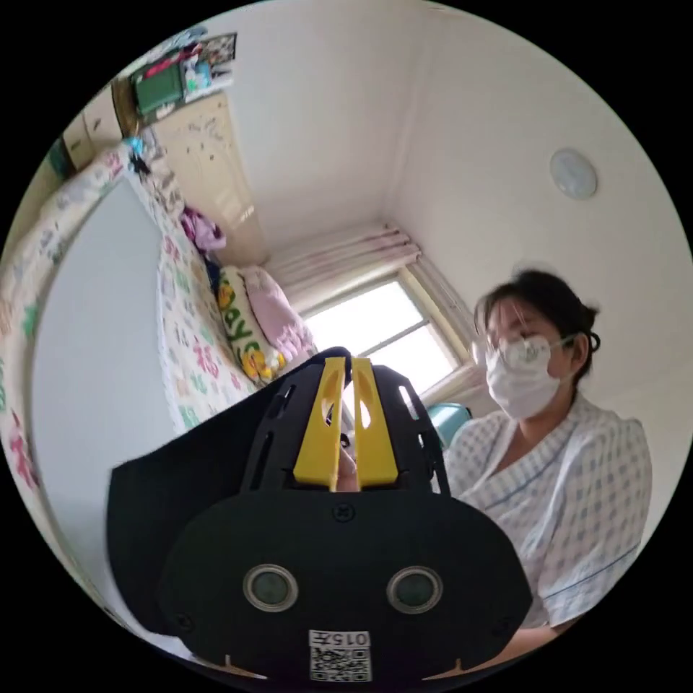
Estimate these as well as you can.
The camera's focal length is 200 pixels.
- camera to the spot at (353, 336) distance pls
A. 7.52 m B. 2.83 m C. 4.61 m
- B
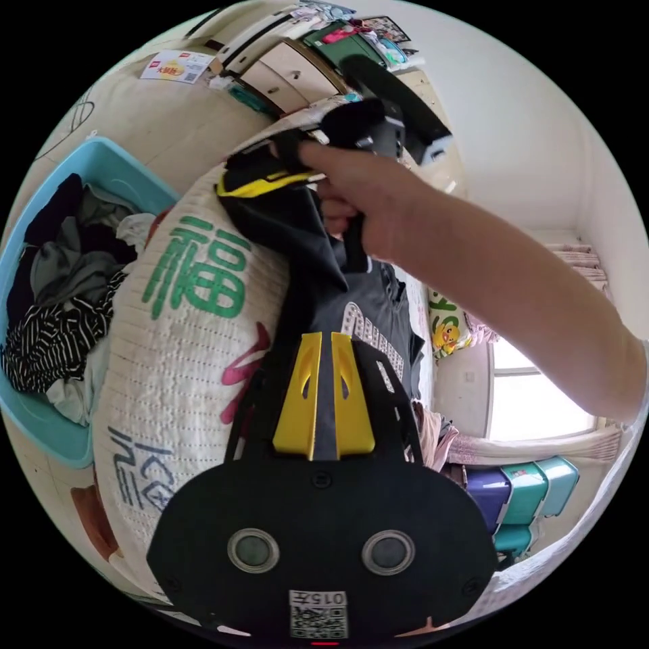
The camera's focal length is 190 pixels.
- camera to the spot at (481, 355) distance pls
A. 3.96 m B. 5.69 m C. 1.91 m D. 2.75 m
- C
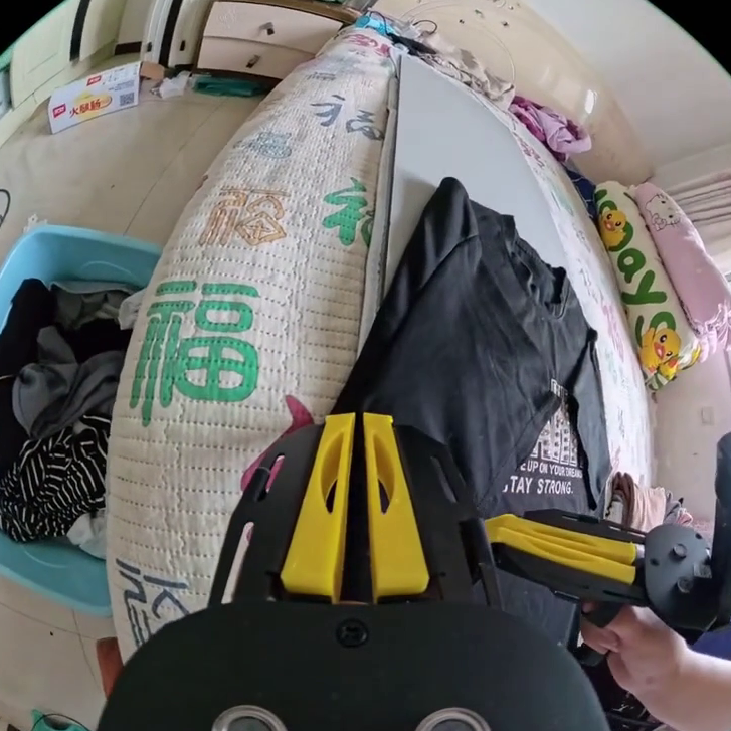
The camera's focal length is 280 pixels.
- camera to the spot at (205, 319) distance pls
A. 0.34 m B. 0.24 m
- B
